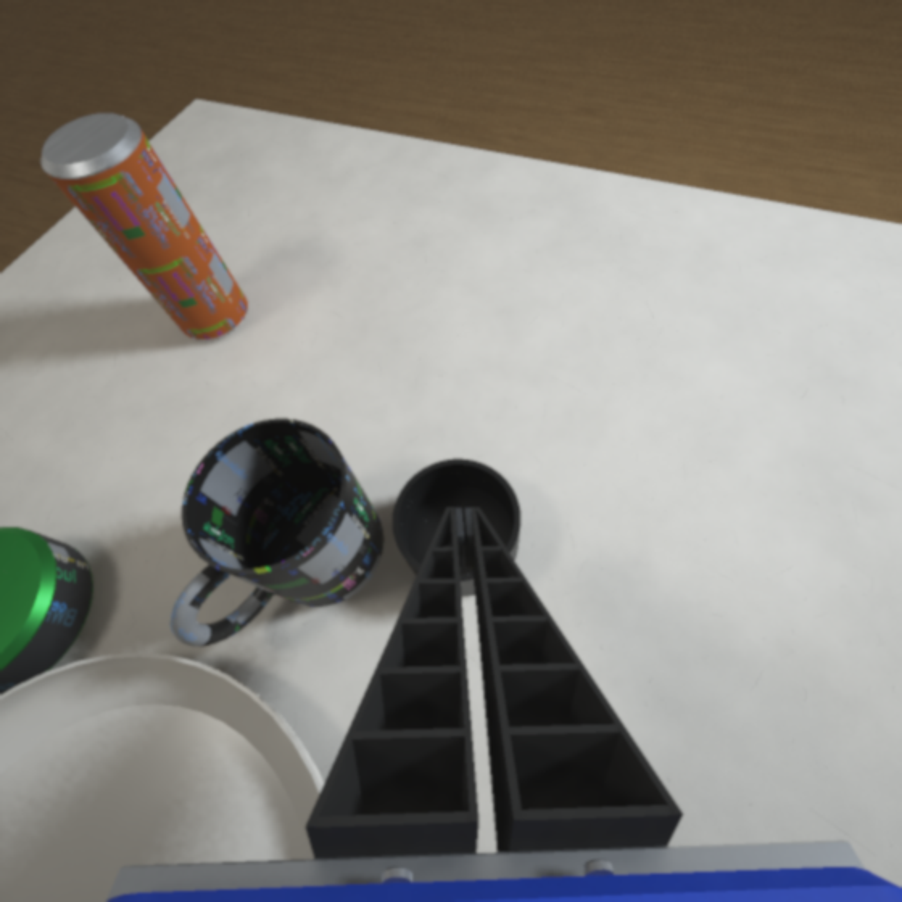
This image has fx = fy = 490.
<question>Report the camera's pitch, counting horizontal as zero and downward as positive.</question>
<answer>62°</answer>
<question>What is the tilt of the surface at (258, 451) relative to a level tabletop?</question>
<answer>89°</answer>
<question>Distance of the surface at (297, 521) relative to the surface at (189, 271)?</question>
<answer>17.5 cm</answer>
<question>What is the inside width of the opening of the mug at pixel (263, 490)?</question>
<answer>6.9 cm</answer>
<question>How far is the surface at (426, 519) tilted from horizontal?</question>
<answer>0°</answer>
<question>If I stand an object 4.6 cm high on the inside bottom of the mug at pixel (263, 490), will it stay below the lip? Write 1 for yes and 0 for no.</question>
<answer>1</answer>
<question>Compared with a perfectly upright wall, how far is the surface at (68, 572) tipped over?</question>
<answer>0°</answer>
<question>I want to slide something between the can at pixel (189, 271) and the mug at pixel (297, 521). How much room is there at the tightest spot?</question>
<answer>14.8 cm</answer>
